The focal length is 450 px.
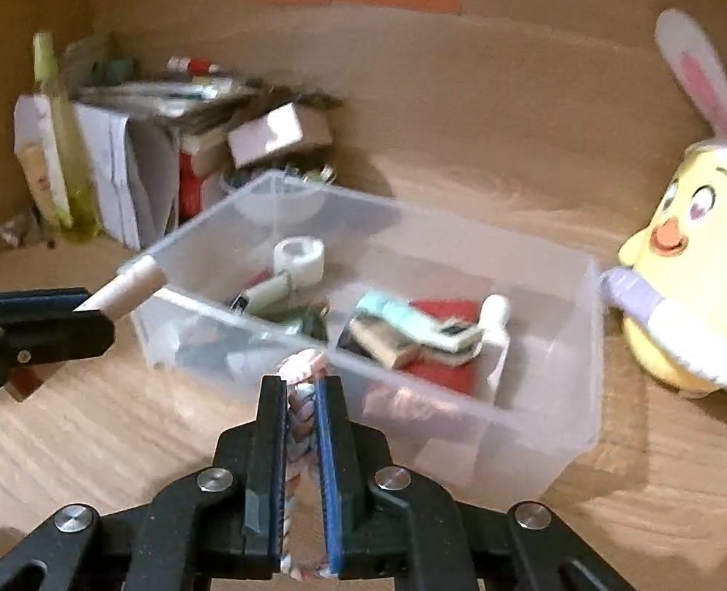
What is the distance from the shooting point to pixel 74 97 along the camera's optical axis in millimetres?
363

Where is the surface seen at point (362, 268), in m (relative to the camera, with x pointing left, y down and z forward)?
(0.000, -0.021, 0.359)

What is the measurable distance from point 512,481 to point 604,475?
0.08 metres

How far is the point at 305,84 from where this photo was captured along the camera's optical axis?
1.338 ft

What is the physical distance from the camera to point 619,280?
271 millimetres

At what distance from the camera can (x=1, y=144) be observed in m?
0.38

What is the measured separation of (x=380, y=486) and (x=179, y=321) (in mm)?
185

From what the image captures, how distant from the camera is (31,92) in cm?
39.4

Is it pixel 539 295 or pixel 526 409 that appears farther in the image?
pixel 539 295

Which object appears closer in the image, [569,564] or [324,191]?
[569,564]

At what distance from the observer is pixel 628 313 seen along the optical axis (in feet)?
0.85

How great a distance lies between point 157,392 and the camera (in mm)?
259

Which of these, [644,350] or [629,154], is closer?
[644,350]

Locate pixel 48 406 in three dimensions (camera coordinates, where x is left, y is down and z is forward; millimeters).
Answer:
(200, 75, 234)

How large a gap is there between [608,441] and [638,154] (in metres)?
0.24

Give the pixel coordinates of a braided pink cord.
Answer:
[301, 439]

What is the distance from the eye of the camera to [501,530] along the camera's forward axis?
2.77 inches

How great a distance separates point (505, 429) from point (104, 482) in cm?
20.5
